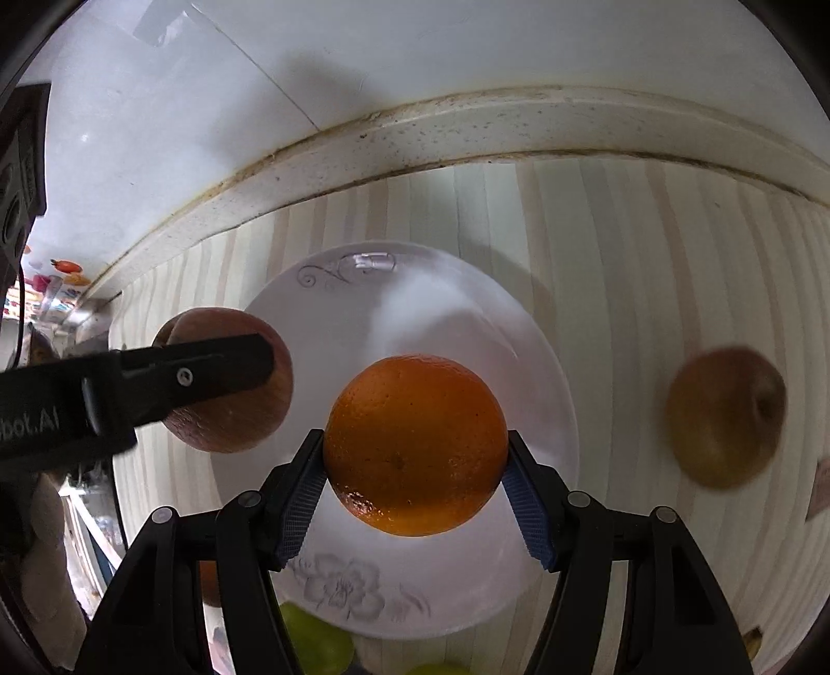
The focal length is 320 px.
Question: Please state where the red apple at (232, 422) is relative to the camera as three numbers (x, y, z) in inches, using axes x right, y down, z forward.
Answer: [-2.5, 1.0, 3.9]

